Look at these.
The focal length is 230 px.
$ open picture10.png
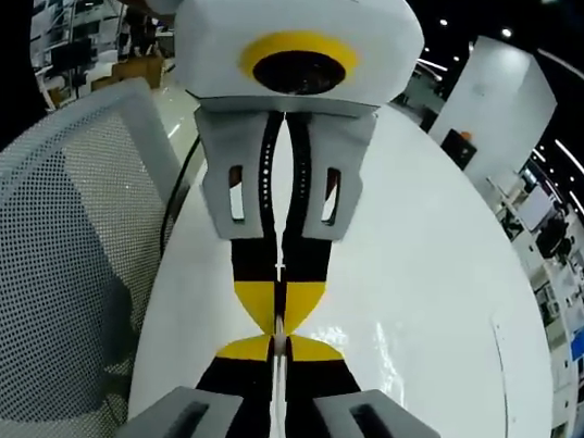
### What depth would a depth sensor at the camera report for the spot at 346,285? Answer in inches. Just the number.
10.4

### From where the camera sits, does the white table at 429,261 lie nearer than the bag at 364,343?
nope

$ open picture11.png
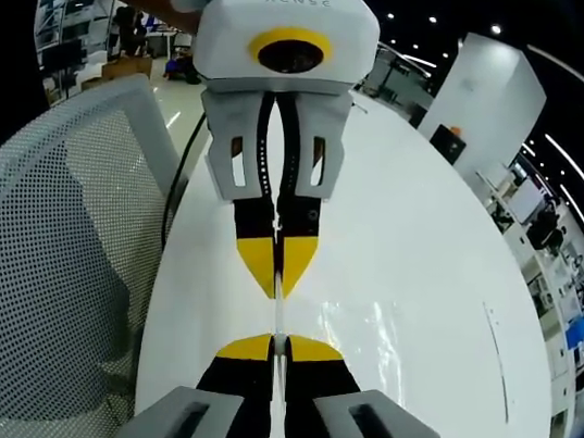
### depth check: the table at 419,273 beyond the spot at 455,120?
nope

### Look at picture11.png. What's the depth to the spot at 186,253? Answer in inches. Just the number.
8.7

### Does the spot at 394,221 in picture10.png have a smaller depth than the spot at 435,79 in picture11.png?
yep

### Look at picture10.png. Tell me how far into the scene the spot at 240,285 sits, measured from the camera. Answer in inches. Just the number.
5.9

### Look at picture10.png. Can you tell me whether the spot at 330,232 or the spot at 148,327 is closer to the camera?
spot at 330,232

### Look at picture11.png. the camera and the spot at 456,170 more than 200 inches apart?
nope

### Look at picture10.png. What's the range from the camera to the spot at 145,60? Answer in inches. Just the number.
82.6

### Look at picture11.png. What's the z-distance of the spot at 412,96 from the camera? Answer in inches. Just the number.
164.9

